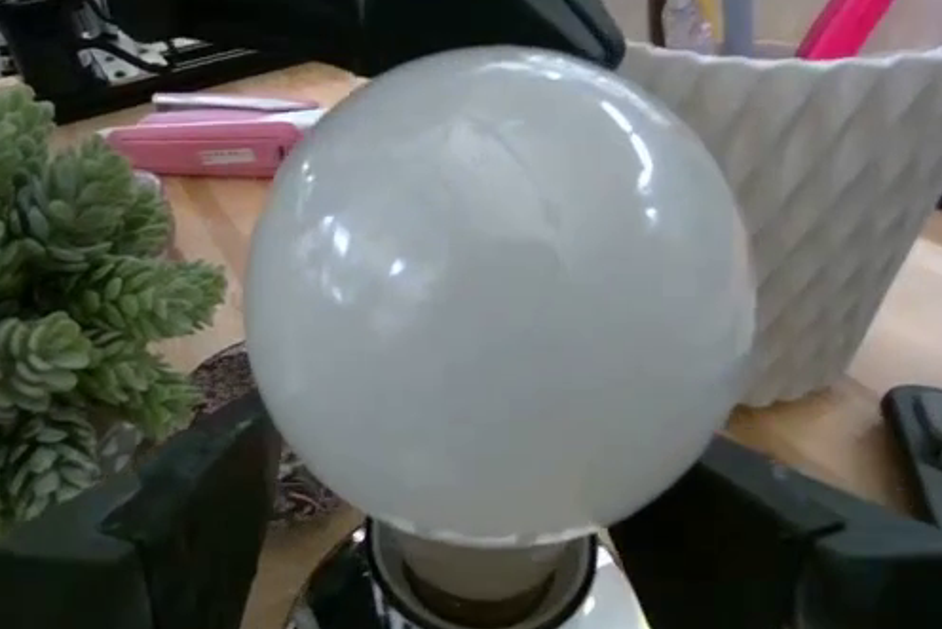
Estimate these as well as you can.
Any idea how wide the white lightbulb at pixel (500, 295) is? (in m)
Close to 0.053 m.
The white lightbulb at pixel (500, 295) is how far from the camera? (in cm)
Roughly 5.5 cm from the viewpoint.
